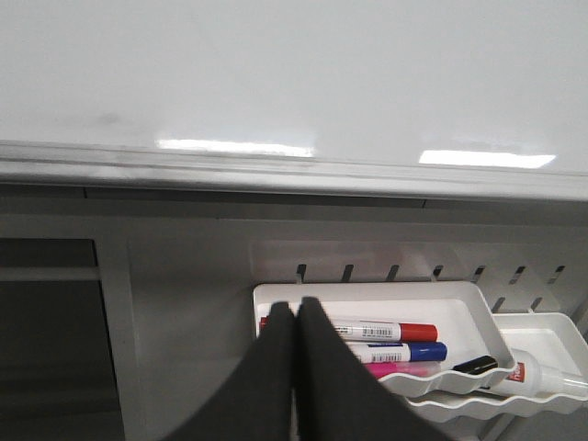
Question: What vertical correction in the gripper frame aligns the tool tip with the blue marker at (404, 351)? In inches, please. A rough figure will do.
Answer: down by 6 in

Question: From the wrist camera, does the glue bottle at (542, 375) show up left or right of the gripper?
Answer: right

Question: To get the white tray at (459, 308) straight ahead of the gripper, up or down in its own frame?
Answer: down

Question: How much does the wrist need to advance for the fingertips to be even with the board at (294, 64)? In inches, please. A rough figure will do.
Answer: 7 in

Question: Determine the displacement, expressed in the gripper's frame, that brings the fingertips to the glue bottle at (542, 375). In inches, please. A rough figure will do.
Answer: right by 8 in, down by 7 in and forward by 8 in

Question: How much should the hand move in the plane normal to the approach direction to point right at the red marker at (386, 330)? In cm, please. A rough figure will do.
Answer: right by 8 cm and down by 15 cm

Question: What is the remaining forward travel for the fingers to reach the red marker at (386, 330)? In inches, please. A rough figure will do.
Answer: 8 in

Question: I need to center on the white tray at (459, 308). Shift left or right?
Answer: right

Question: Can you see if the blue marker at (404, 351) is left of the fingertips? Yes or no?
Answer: no

